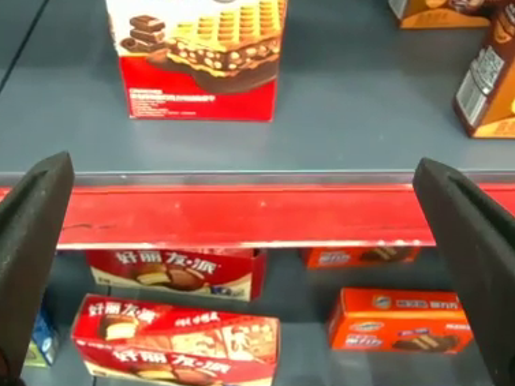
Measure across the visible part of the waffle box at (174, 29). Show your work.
Physical size: about 10.9 cm
Opposite edges: (111, 29), (283, 29)
Apparent size = 283 - 111 = 172 px
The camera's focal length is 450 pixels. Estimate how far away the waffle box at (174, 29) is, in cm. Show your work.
Distance from the camera = focal length * physical size / apparent size = 450 * 10.9 / 172 = 28.5 cm
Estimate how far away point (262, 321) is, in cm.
55.4
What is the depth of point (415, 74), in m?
0.368
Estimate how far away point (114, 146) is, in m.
0.308
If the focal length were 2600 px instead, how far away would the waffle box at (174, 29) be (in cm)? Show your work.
Distance from the camera = focal length * physical size / apparent size = 2600 * 10.9 / 172 = 164.8 cm
